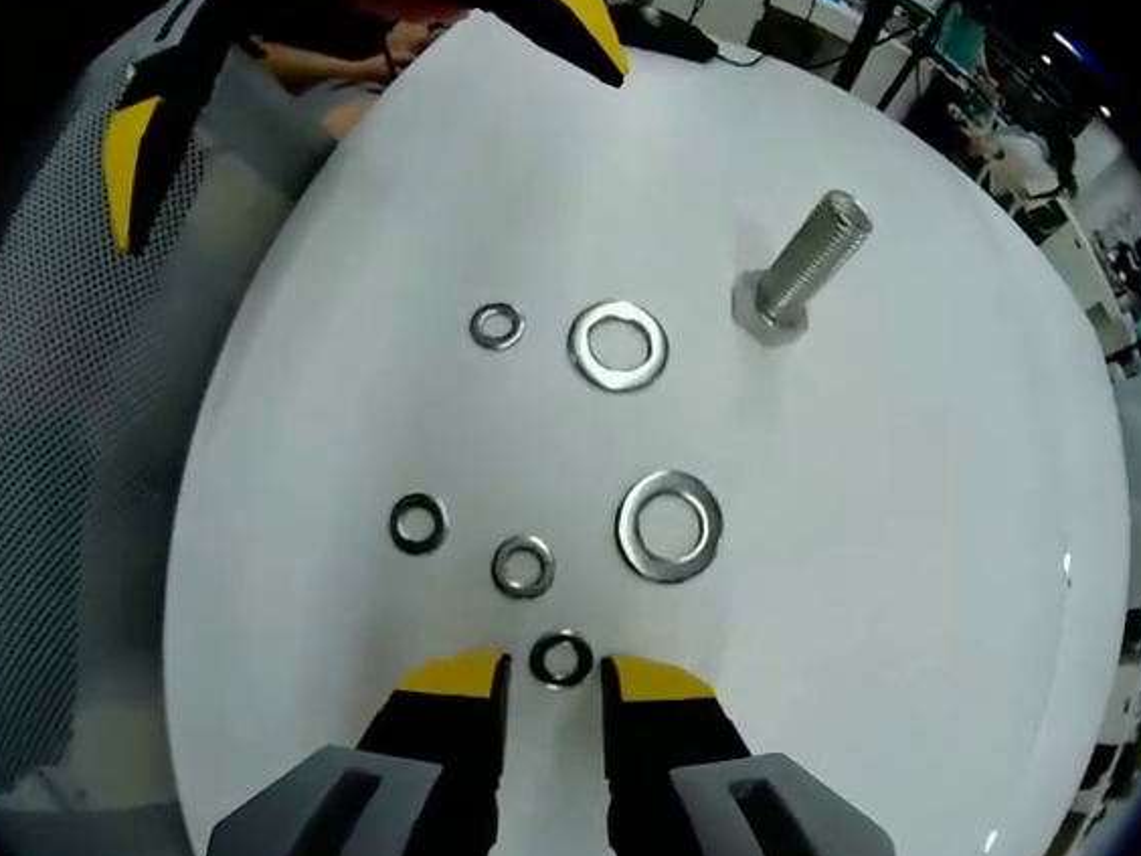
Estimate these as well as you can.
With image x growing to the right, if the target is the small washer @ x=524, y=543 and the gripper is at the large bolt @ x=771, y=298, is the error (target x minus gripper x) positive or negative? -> negative
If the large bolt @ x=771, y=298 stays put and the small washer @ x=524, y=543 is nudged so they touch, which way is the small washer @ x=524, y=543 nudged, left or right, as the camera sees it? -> right
